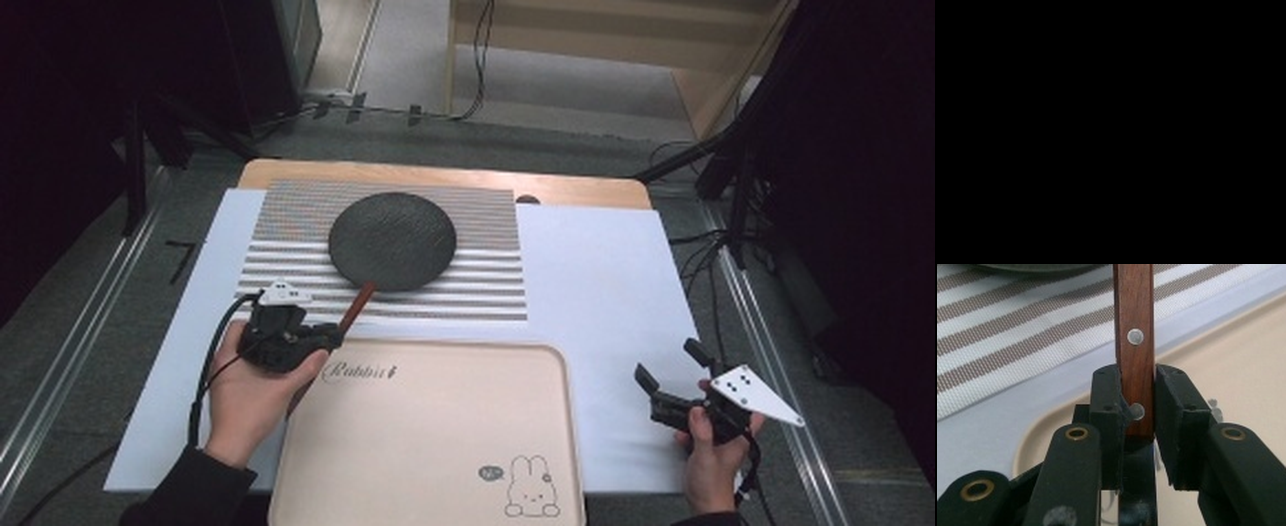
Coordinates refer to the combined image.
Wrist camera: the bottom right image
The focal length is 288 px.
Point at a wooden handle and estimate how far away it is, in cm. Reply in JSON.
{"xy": [1131, 306], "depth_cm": 10.0}
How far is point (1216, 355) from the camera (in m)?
0.20
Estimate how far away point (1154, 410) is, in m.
0.10
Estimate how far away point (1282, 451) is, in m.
0.18
